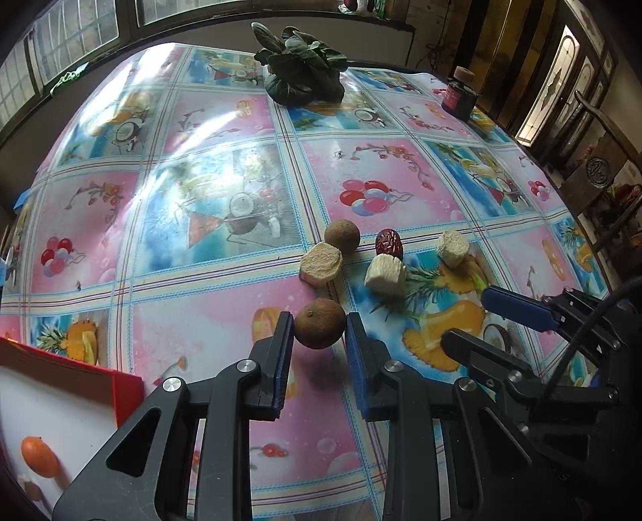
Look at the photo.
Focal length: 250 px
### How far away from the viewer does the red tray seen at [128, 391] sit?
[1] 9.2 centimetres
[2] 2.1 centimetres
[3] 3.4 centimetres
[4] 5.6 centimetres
[1]

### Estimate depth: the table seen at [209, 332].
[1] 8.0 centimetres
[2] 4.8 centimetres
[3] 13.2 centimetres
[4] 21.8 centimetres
[3]

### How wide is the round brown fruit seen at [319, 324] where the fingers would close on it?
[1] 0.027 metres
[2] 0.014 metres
[1]

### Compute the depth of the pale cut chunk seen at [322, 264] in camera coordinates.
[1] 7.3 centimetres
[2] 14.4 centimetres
[2]

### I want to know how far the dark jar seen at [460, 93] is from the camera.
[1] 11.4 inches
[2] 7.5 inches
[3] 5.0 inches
[1]

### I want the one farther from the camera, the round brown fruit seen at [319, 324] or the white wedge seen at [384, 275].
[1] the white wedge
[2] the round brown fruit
[1]

